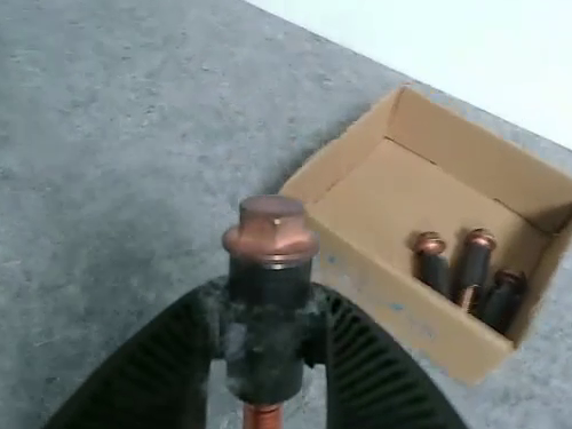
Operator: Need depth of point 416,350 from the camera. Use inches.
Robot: That's 12.0 in.
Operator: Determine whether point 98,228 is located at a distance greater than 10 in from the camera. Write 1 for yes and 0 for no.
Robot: 1
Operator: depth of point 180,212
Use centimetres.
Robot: The depth is 34.9 cm.
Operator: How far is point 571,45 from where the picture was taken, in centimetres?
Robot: Maybe 39.9 cm.
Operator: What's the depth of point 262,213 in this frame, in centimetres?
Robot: Looks like 11.6 cm.
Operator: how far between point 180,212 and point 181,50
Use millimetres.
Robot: Looks like 191 mm.
